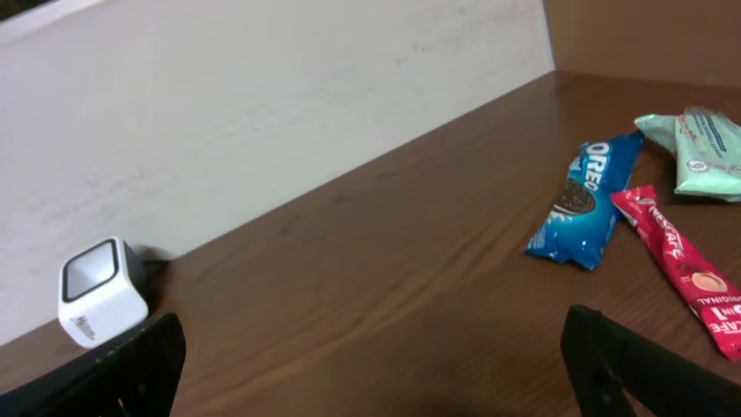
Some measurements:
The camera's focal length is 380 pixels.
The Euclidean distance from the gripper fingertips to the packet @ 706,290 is 27.0 cm.
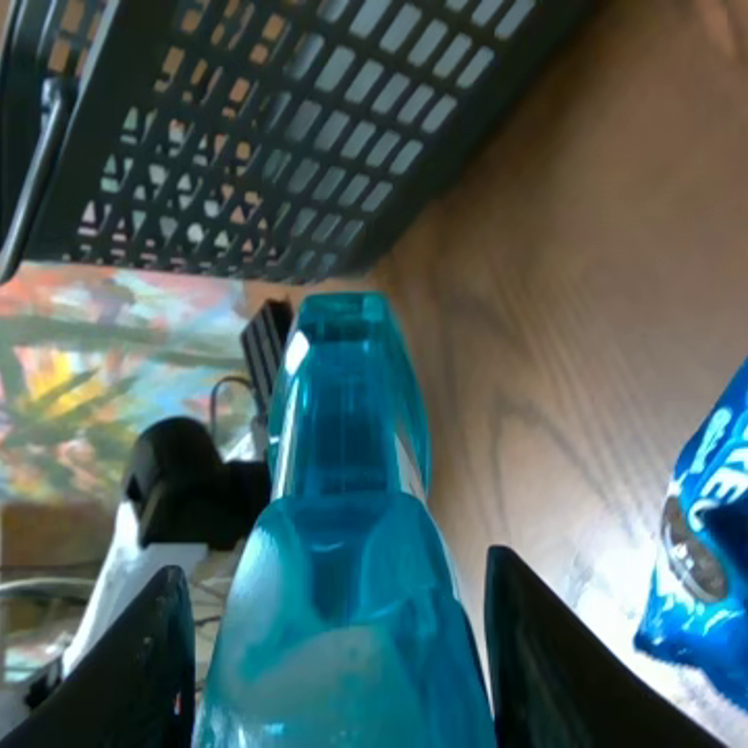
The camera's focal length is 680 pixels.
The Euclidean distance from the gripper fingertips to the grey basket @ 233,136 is 35.1 cm.
